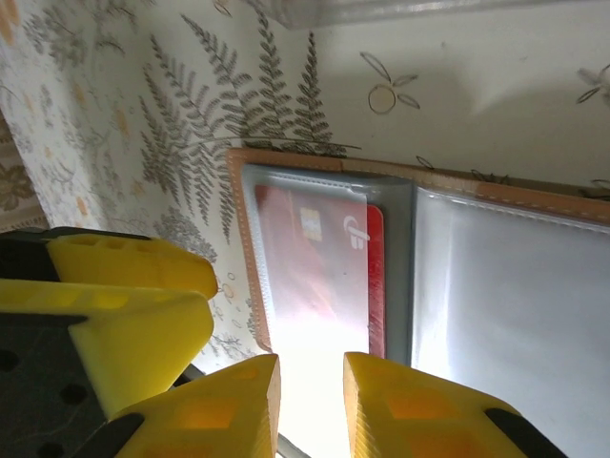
The nearer to the camera, of point (593,50) and point (49,155), is point (593,50).
The camera is separated from point (109,73) by 21.0 centimetres.
From where the picture was taken, point (157,229) is about 24.6 centimetres away.
The depth at point (457,77) is 8.9 centimetres.
